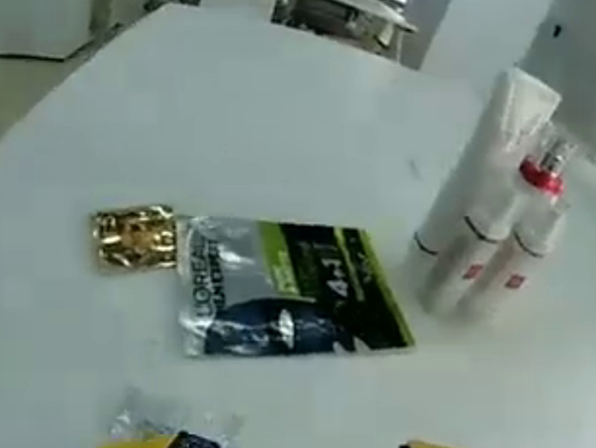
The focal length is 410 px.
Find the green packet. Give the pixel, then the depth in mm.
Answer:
(291, 287), 280 mm

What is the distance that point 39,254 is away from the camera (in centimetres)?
23.4

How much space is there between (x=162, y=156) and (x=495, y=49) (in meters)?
2.817

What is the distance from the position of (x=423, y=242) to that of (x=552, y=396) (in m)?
0.175

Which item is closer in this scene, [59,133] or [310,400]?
[310,400]

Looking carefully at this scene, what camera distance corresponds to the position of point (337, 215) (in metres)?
0.366

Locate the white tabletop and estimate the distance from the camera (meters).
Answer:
[49, 312], 0.207 meters

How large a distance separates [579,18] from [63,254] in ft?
12.367

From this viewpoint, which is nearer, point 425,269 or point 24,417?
point 24,417

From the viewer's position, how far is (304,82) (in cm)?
61.7

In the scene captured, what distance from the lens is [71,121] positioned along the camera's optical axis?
0.359m

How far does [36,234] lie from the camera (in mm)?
245

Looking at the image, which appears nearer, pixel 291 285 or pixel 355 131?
pixel 291 285

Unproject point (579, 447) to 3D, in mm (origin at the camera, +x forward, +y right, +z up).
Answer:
(239, 230, -175)

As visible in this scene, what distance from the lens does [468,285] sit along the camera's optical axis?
286 millimetres

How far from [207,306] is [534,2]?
9.912 ft

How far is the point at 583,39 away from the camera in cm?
247.4

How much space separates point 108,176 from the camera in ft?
1.032

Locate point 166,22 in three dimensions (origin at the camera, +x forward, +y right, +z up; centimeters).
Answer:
(70.4, -25.2, 39.6)
